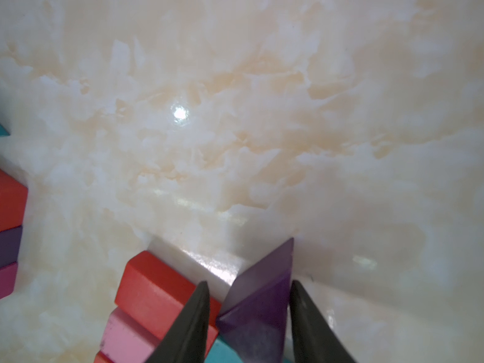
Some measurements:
- the pink brick seen at x=129, y=344 side relative to gripper (left/right): left
- the pink brick seen at x=129, y=344 forward offset from the gripper tips along the gripper's axis: 5 mm
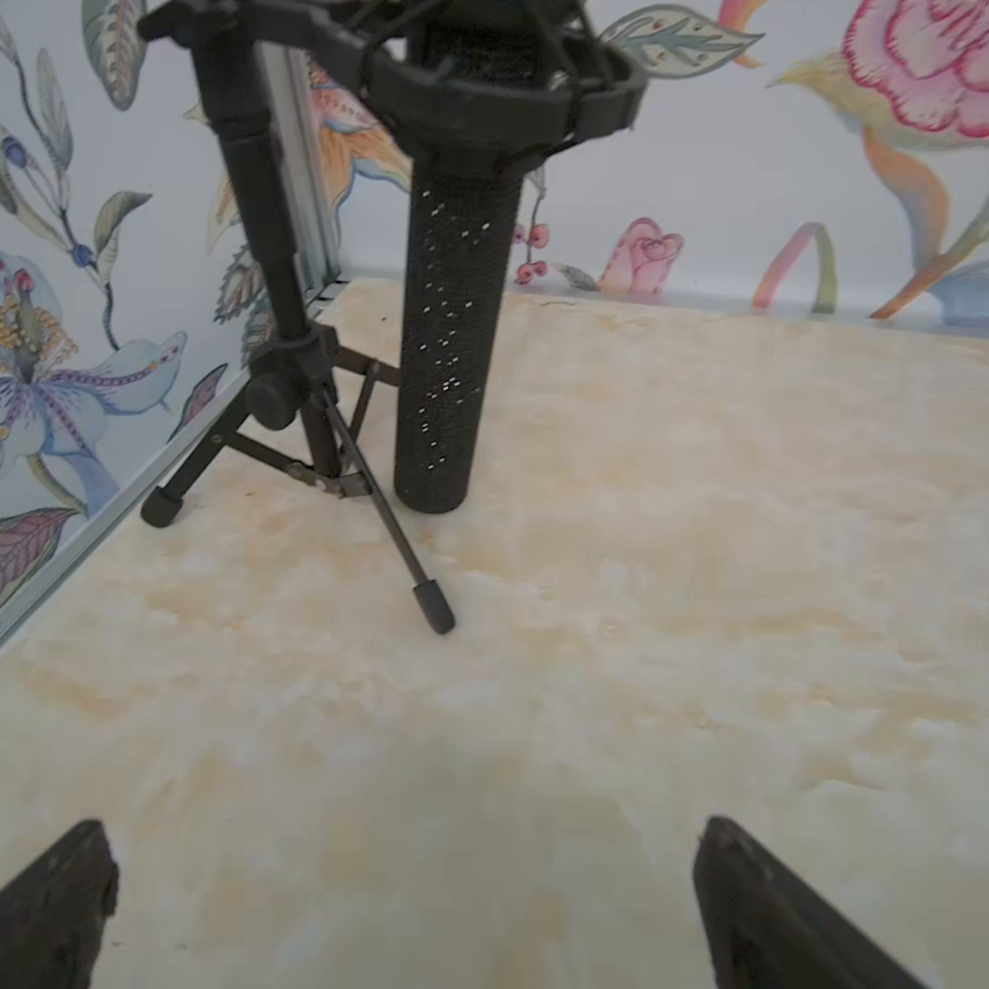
- the tripod seen at x=288, y=393 side relative to gripper (left/right): left
- the tripod seen at x=288, y=393 forward offset from the gripper tips along the gripper's axis: 177 mm
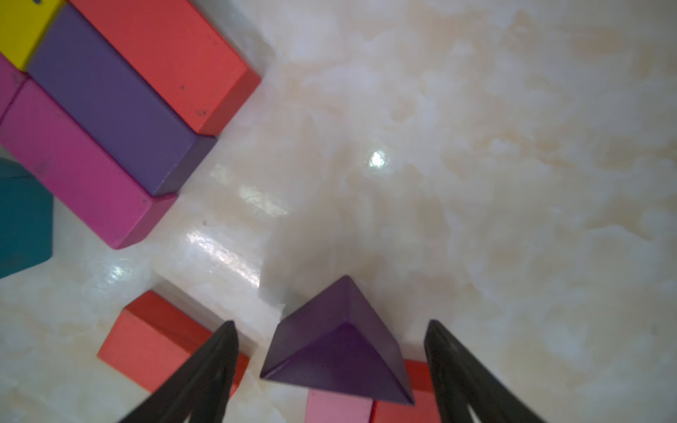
- the pink brick seen at x=90, y=179 side relative to gripper (left/right): left
- the pink brick seen at x=90, y=179 forward offset from the gripper tips along the gripper's axis: 22 mm
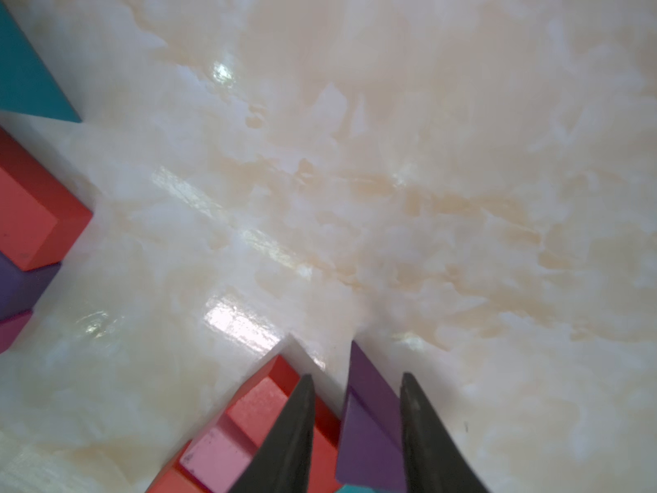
- the pink brick seen at x=215, y=459 side relative to gripper (left/right): left
- the pink brick seen at x=215, y=459 forward offset from the gripper tips along the gripper's axis: 8 mm
